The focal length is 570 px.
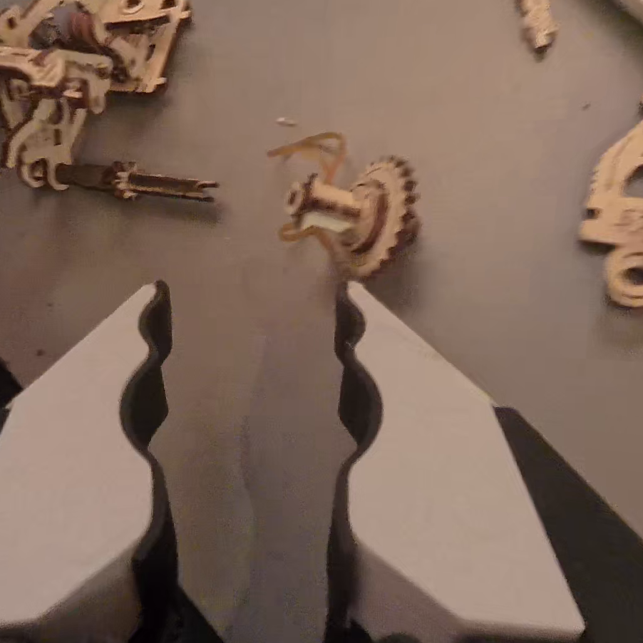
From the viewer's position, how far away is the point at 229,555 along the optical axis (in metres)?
0.16

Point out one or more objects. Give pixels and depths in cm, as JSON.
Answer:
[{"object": "assembly", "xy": [74, 73], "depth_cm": 17.7}, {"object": "gear", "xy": [363, 213], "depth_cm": 15.6}]

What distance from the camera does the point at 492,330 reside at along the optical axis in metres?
0.16

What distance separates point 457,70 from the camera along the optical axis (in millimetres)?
191

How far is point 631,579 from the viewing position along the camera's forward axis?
7.1 centimetres

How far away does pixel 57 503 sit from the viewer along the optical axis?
0.232 feet

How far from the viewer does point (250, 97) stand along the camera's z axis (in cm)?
21.1

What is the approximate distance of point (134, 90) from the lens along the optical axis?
0.719ft
